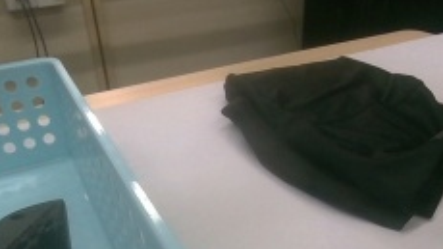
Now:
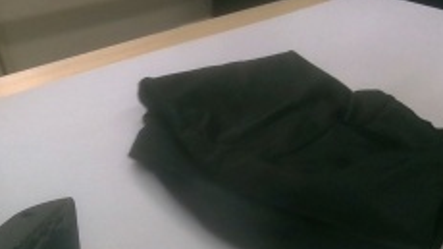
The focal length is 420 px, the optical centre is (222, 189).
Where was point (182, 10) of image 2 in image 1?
[272, 43]
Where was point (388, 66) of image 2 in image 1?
out of view
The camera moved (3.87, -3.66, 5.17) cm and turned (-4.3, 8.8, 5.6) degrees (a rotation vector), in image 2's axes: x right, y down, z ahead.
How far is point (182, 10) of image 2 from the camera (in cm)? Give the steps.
In image 1: (272, 43)
Lens distortion: small
With the camera's turn undone = (272, 43) rotated by (4.3, -8.8, -5.6) degrees = (191, 6)
Parallax in x = 191 − 182 = 9 px, too small to triangulate
Depth ≈ 172.3 cm
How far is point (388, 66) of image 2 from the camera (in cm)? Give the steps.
In image 1: out of view, so can't triangulate
Depth ≈ 42.0 cm
